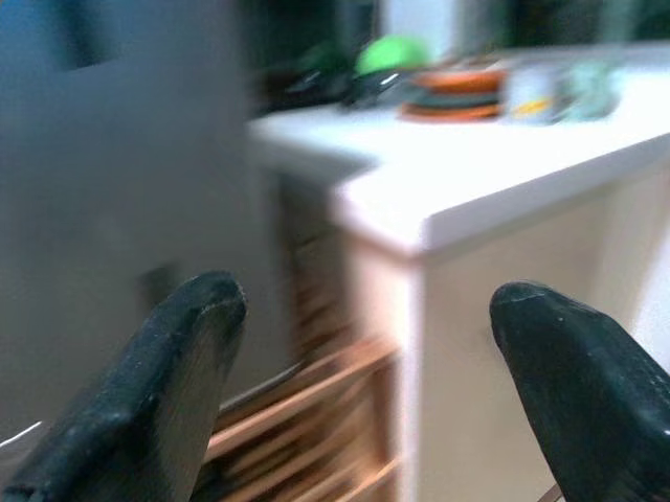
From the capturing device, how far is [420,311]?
423mm

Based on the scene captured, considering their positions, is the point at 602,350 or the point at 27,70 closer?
the point at 602,350

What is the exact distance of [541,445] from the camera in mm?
84

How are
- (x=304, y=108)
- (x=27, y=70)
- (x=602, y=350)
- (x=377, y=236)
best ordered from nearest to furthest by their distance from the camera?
(x=602, y=350), (x=27, y=70), (x=377, y=236), (x=304, y=108)

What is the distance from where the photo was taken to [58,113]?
22.6cm

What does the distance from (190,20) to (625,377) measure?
0.26 meters

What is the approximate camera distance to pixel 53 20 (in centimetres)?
21.3

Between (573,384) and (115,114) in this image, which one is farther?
(115,114)

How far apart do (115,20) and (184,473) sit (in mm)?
238

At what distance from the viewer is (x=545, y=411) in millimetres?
81

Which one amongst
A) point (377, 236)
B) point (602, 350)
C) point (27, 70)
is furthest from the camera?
point (377, 236)

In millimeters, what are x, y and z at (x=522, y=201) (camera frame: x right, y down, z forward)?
(188, -50, 433)

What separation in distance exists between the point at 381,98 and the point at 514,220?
0.52m

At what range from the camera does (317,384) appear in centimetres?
40.8

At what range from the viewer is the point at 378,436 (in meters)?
0.52

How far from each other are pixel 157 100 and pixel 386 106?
673 millimetres

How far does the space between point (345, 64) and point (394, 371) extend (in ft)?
2.30

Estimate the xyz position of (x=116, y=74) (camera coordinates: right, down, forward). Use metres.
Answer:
(-0.121, -0.097, 0.233)

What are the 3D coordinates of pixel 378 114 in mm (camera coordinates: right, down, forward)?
(79, -266, 834)

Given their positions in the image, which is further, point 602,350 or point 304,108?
point 304,108

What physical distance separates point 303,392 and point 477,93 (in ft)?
2.08

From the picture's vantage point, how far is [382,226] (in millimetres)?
413

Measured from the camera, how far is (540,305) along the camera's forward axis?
0.269 feet
